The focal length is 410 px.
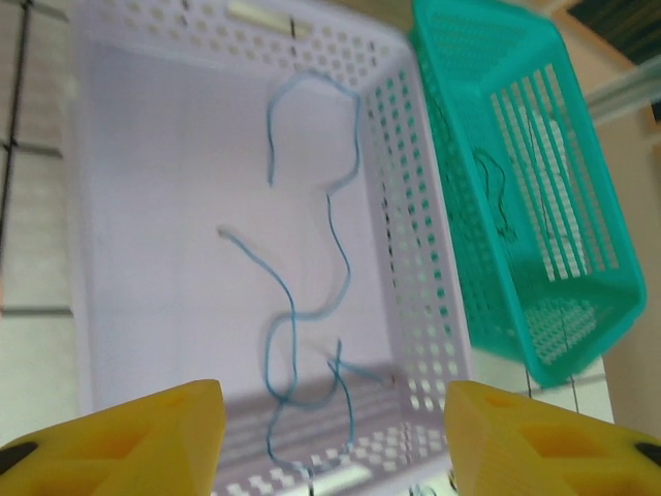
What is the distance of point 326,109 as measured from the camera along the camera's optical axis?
38.4cm

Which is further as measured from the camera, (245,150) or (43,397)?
(245,150)

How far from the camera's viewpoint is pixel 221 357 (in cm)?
28.5

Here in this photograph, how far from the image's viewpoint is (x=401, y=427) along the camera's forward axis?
33.4cm

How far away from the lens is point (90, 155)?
26.4 cm

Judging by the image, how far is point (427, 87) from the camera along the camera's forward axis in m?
0.343

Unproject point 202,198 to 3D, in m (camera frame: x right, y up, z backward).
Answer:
(-0.092, 0.038, -0.301)

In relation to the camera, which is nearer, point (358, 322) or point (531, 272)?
point (358, 322)

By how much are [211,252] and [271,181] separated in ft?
0.262

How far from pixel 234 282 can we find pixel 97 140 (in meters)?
0.132

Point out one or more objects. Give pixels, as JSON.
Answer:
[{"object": "blue cable", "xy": [294, 314]}]

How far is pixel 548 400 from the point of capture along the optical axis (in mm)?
491

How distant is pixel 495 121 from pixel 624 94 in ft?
0.855

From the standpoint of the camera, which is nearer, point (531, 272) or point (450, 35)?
point (450, 35)

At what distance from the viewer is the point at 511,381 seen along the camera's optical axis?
1.505ft

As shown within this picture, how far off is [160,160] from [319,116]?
0.505ft

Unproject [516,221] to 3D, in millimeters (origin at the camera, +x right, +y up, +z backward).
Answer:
(242, 37, -523)

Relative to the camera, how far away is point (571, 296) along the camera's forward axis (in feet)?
1.599
